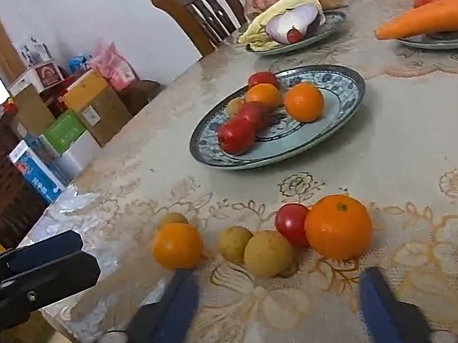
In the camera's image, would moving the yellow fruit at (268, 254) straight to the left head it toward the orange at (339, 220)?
no
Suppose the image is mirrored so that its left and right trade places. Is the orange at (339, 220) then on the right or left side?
left
